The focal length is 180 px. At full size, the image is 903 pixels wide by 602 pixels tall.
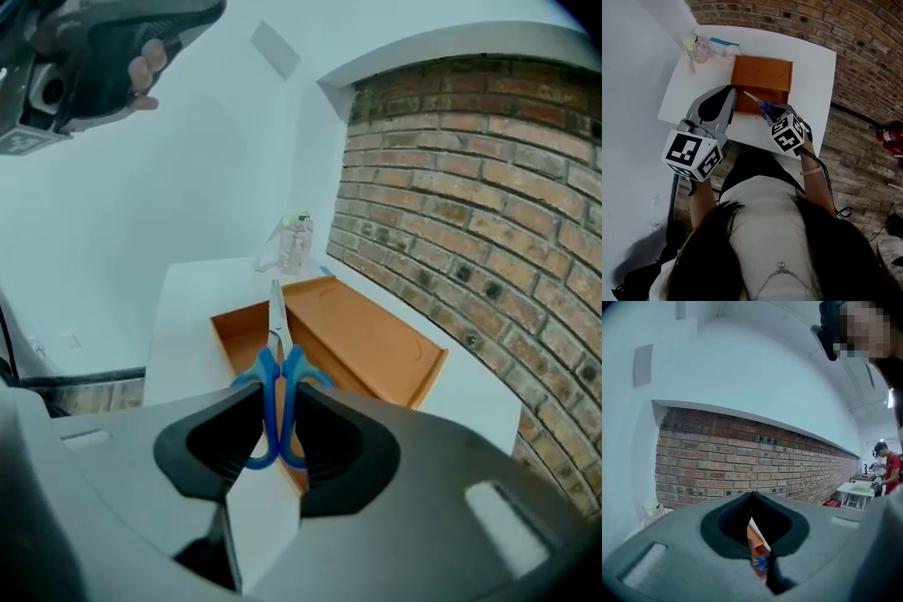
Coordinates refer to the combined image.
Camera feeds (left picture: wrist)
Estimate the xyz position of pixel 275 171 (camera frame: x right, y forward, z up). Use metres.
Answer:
(-0.076, 0.499, 0.431)

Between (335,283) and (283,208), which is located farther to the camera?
(283,208)

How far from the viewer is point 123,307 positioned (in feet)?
1.581

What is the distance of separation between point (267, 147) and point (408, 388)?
686 millimetres

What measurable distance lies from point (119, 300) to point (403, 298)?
3.209 feet

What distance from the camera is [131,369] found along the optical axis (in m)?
0.610

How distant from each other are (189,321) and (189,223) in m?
0.361

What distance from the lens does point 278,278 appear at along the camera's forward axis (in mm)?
490

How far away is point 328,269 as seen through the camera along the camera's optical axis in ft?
2.002

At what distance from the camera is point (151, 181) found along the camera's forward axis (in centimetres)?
34.0

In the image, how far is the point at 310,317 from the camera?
260mm

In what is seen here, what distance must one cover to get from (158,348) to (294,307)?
0.760 feet

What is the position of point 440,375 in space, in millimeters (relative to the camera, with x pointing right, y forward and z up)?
(274, 288, -145)

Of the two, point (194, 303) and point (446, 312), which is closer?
point (194, 303)

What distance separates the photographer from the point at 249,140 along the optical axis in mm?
412

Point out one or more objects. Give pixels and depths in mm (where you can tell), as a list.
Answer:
- box (367, 335): 240 mm
- scissors (275, 335)

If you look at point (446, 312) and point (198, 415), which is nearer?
point (198, 415)

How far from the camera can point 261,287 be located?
43.8 cm
